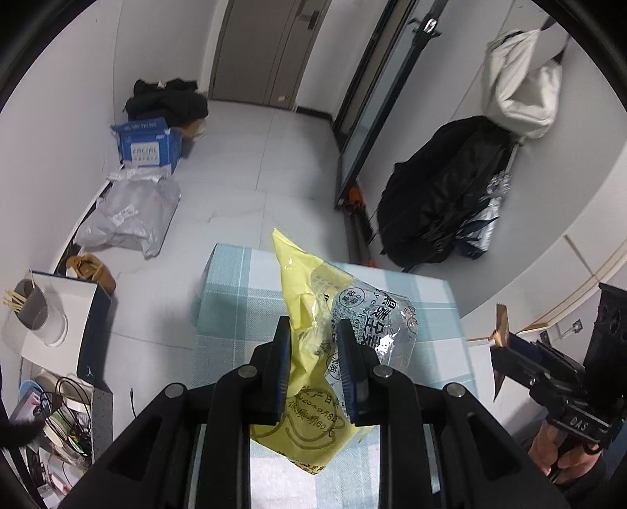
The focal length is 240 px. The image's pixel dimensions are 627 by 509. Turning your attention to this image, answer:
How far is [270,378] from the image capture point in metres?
0.075

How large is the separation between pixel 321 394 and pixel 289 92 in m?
2.425

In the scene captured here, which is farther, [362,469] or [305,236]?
[305,236]

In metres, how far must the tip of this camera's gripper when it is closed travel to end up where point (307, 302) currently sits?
0.025

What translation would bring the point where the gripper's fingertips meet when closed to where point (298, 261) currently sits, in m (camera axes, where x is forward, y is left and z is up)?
(-0.012, 0.007, 0.037)

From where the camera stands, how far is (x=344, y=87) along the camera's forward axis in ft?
5.648

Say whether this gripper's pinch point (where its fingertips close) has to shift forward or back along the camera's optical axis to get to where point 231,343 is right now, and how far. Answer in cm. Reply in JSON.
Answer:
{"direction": "forward", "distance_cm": 13.3}

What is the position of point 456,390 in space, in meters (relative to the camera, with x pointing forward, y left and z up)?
(0.063, -0.048, -0.042)

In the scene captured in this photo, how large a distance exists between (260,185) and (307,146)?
2.150 feet

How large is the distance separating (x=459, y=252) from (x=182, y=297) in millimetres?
798

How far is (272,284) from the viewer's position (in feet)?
1.069

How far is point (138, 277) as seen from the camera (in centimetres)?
66.3

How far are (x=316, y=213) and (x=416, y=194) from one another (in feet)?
2.084

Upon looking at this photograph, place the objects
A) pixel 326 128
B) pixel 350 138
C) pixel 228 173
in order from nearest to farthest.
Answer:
pixel 228 173, pixel 350 138, pixel 326 128

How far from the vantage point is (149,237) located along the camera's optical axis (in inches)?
25.41

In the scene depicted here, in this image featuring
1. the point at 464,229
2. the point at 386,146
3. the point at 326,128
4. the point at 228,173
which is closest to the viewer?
the point at 464,229

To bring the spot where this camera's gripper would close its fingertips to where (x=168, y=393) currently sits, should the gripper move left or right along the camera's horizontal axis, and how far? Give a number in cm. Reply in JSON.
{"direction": "left", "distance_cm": 4.7}

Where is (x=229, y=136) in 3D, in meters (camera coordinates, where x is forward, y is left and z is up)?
(1.361, 0.545, 0.858)

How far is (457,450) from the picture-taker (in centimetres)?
4.1

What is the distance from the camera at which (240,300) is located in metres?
0.298

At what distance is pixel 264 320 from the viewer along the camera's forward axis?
0.293 metres

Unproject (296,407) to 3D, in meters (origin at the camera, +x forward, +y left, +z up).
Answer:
(0.100, 0.008, -0.067)

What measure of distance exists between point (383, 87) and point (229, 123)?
113.1 centimetres

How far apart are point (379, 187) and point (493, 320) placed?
0.734 metres

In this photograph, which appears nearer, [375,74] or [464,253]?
[464,253]

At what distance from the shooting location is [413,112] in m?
0.771

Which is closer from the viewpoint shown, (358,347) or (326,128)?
(358,347)
